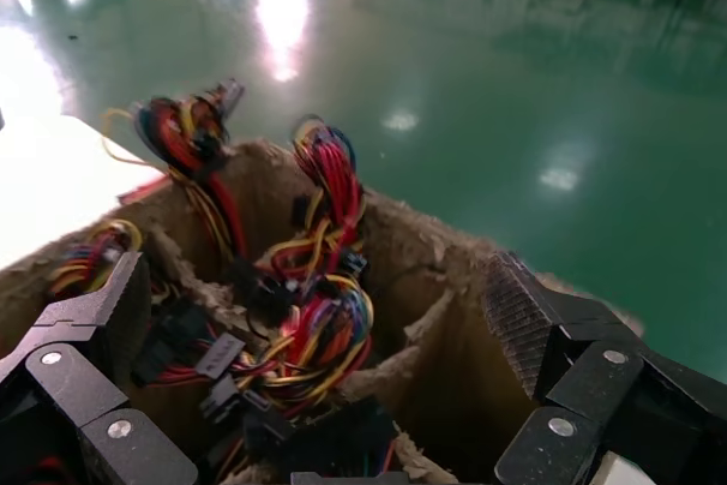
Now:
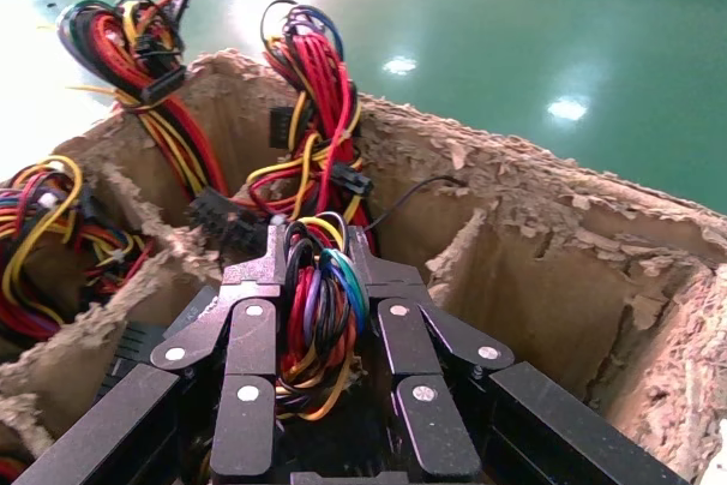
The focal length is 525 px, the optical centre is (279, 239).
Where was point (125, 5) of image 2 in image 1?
[185, 102]
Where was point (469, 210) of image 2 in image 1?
[442, 290]
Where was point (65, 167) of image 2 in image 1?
[126, 228]
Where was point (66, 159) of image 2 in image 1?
[129, 223]
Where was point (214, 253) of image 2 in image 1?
[240, 308]
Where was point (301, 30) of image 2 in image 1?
[325, 142]
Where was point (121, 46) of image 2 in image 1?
[178, 133]
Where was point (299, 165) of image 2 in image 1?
[313, 243]
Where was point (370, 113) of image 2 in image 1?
[373, 207]
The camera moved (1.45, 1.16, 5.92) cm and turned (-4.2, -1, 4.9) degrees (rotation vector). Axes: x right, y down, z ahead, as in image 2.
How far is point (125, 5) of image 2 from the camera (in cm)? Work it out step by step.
Same point in image 1: (185, 102)
Lens distortion: small
With the camera's turn undone = (185, 102) rotated by (4.2, 1, -4.9) degrees = (179, 69)
Parallax in y = 69 − 5 = 64 px
Pixels from centre = 69 − 239 = -170 px
Depth = (focal length × move down − pixels from centre × move ahead) / parallax = (525 × 1.16 − (-170) × 5.92) / 64 = (609 − (-1006.4)) / 64 = 1615.4 / 64 = 25.2 cm
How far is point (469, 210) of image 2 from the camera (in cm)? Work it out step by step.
Same point in image 1: (442, 290)
Lens distortion: small
With the camera's turn undone = (442, 290) rotated by (4.2, 1, -4.9) degrees = (454, 237)
Parallax in y = 237 − 210 = 27 px
Pixels from centre = 237 − 239 = -2 px
Depth = (focal length × move down − pixels from centre × move ahead) / parallax = (525 × 1.16 − (-2) × 5.92) / 27 = (609 − (-11.84)) / 27 = 620.84 / 27 = 23.0 cm
